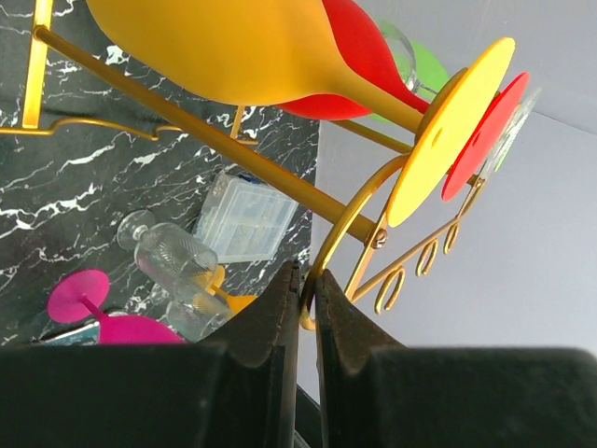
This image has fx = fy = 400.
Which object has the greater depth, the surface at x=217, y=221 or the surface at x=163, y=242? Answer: The surface at x=217, y=221.
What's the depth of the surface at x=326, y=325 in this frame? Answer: 3.6 in.
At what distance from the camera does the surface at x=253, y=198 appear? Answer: 24.5 in.
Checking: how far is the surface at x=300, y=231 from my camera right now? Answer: 36.2 in.
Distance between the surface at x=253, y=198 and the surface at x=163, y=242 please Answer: 7.5 in.
